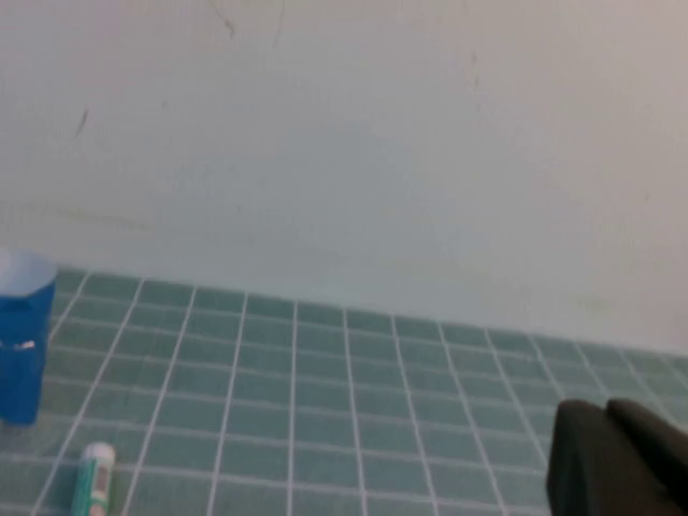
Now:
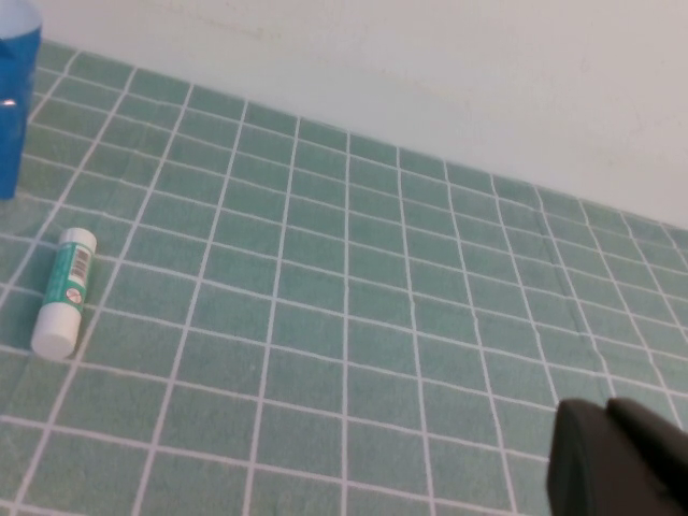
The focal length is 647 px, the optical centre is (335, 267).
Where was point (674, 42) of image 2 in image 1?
[625, 190]
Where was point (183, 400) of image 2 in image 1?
out of view
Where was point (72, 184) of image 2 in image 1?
[89, 399]
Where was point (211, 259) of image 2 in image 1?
[225, 453]
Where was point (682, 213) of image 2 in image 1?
[676, 341]
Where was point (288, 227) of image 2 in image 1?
[296, 408]
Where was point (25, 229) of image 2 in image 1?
[48, 449]
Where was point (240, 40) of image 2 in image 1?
[235, 243]
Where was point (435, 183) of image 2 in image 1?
[433, 345]
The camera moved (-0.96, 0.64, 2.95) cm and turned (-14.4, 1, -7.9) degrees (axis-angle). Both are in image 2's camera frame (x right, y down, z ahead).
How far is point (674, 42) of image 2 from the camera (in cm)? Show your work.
Same point in image 1: (625, 190)
Lens distortion: small
Without the rotation = (625, 190) rotated by (14.4, -1, 7.9) degrees = (647, 61)
Disparity in x = 647 - 674 = -27 px
Pixels from centre = 647 - 335 = 312 px
Depth = (focal length * move right - pixels from centre * move ahead) / disparity = (647 * (-0.96) - 312 * 2.95) / (-27) = (-621.12 - 920.4) / (-27) = -1541.52 / (-27) = 57.1 cm
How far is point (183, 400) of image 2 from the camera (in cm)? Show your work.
Same point in image 1: out of view, so can't triangulate
Depth by eye ≈ 34.6 cm
